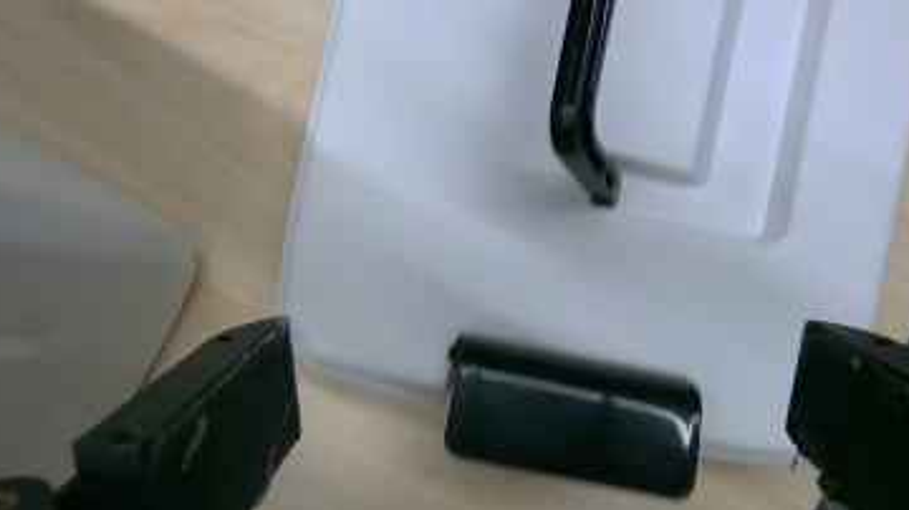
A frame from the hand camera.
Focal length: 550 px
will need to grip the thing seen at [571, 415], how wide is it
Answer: ~1.2 inches
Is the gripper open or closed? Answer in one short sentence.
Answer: The gripper is open.
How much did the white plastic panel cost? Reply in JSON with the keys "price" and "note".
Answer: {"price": null, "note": "The price can't be told from the photo."}
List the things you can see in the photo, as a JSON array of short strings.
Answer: ["white plastic panel or lid", "black handle-like bar", "glossy black rounded piece at the panel's edge", "plain grey-white flat object at the left", "light wood-grain surface", "two black gripper fingers"]
